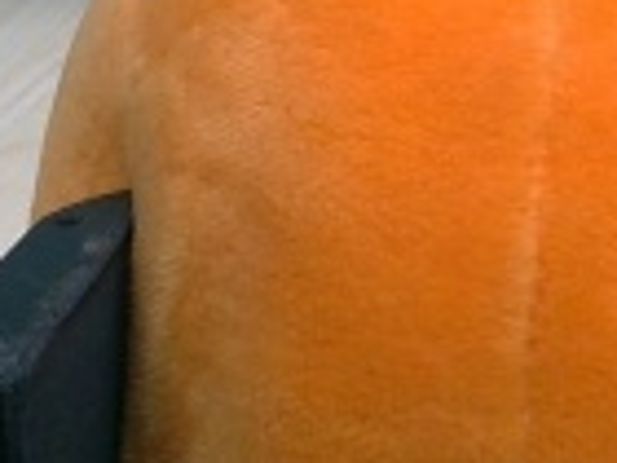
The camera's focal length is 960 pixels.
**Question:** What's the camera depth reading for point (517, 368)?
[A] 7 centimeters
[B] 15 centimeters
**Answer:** A

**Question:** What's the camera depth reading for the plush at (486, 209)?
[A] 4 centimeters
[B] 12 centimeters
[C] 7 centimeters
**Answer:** C

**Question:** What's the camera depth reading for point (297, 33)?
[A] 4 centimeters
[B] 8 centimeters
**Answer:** B

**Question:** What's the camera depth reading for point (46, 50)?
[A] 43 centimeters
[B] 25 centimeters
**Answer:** B

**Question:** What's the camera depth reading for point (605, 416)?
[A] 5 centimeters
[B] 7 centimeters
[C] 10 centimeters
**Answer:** B

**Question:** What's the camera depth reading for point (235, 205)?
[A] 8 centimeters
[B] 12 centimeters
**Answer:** A

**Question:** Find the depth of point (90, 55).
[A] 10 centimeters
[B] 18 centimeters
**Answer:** A

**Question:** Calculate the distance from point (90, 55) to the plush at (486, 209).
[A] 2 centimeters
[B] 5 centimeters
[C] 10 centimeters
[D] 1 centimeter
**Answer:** B

